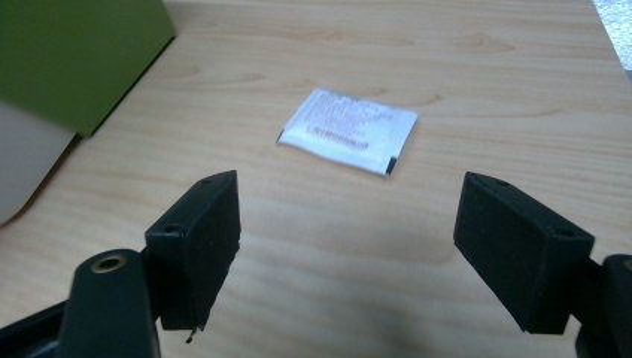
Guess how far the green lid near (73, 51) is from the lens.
Roughly 17.8 cm.
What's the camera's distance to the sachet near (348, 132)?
Roughly 17.8 cm.
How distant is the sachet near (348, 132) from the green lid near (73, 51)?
Around 15.9 cm, point to point.
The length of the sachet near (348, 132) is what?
It's about 6.4 cm long.
